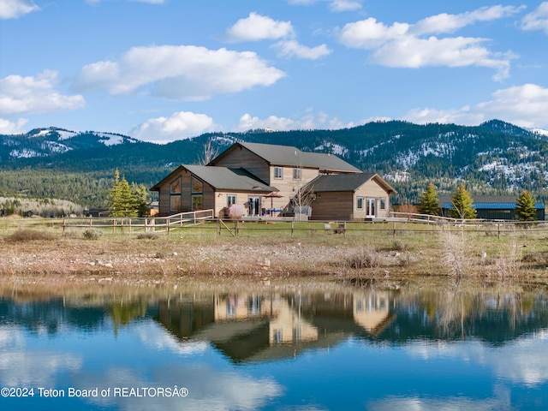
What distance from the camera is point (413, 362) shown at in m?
16.2

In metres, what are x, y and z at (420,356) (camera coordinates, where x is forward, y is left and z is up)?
(16.75, -3.69, -3.79)

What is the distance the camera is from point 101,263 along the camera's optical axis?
3150 cm

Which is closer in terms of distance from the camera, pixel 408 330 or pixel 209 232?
pixel 408 330

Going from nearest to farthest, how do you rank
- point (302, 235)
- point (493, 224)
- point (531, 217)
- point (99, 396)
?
point (99, 396)
point (302, 235)
point (493, 224)
point (531, 217)

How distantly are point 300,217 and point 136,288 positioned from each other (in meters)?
26.0

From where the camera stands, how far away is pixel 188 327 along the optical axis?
20.2 m

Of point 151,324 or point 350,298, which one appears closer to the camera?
point 151,324

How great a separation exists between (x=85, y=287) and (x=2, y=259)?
23.7 ft

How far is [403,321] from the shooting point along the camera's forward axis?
21.2 meters

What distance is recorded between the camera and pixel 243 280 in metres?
29.4

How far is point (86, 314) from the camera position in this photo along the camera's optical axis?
21.8m

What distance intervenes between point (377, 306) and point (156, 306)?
787 cm

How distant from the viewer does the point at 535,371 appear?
607 inches

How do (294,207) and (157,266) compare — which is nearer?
(157,266)

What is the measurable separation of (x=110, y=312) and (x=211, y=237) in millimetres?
14575

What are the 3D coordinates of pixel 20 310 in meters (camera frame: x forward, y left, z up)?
(22.27, 8.44, -3.50)

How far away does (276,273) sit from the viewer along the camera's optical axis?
30844mm

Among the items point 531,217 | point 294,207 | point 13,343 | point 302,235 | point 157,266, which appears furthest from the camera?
point 531,217

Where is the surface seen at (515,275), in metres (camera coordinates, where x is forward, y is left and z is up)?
(29.95, -10.82, -3.13)

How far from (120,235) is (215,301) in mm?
14497

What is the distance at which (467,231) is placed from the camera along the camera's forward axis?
119ft

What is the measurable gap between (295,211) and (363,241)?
736 inches
